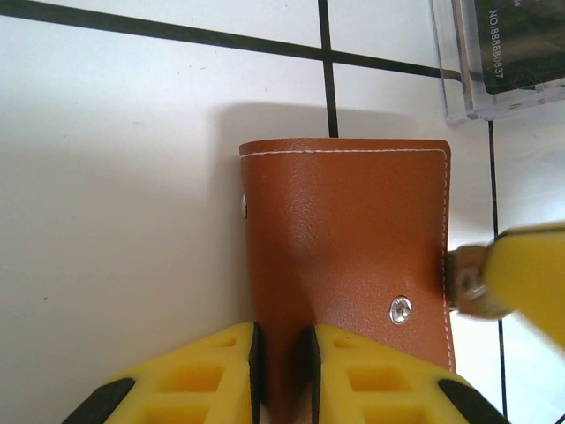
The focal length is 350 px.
The range from the camera to the point at <20, 228> is 0.07 m.
The range from the camera to the point at <46, 158> is 0.07 m.
The range from the camera to the point at <197, 113> is 0.09 m.
